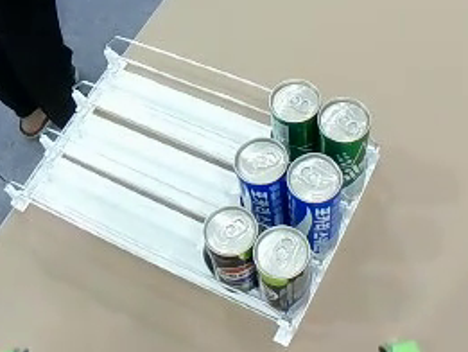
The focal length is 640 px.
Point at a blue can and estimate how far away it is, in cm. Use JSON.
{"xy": [262, 160], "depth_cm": 60.3}
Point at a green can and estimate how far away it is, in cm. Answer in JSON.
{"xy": [294, 103], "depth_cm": 62.9}
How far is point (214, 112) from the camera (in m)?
0.801
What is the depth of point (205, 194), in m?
0.748
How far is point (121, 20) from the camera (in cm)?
215.6
